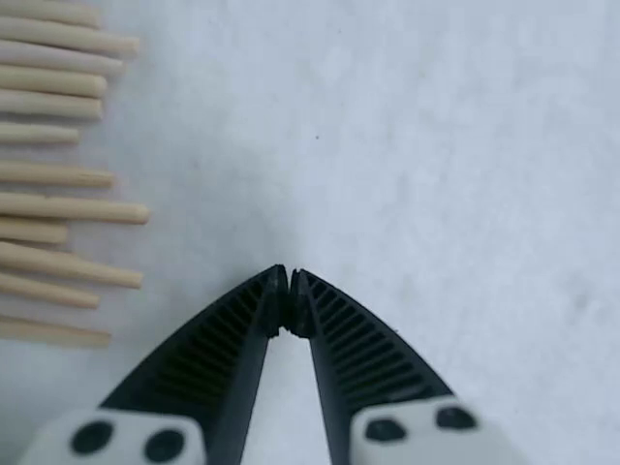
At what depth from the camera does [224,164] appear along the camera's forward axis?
0.14 meters

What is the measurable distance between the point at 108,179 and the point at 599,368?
0.636 ft

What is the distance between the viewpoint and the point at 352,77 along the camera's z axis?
0.471 feet

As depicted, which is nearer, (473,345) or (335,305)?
(335,305)

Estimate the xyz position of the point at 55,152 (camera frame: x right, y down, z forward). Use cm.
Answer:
(-7.6, -2.3, 12.7)

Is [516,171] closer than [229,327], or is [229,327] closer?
[229,327]

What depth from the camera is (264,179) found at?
140mm

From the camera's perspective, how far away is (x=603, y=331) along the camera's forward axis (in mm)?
175

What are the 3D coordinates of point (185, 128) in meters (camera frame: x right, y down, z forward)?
(-0.041, -0.032, 0.133)

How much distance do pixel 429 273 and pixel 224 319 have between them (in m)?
0.08

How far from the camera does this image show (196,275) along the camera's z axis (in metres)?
0.14

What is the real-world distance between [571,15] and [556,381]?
0.14 m

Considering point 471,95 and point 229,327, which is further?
point 471,95

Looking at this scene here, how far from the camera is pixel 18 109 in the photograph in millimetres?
121

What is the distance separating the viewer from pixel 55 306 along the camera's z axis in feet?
0.43

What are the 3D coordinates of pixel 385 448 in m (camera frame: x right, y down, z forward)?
(0.011, 0.036, 0.073)

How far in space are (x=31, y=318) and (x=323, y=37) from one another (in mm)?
124

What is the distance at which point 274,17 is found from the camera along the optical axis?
13.6 centimetres

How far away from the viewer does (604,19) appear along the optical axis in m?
0.16

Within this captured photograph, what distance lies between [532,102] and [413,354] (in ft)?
0.36

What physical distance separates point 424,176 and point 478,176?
2.0 centimetres
